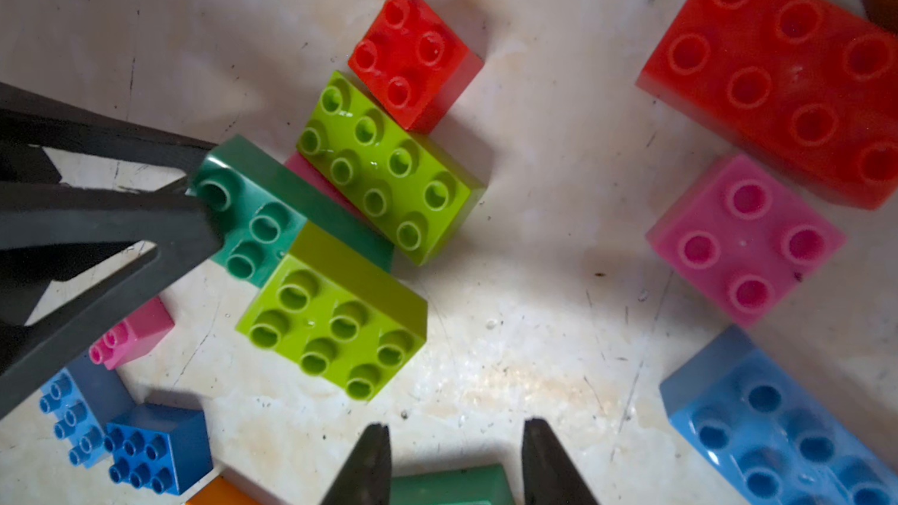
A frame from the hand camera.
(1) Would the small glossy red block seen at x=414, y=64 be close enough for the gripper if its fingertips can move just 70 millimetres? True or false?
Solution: False.
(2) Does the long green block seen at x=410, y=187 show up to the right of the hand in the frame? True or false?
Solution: False.
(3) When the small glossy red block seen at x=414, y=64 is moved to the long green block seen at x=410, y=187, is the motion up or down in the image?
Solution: Down.
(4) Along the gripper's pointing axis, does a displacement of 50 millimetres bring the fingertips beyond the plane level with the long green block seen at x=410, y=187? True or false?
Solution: False.
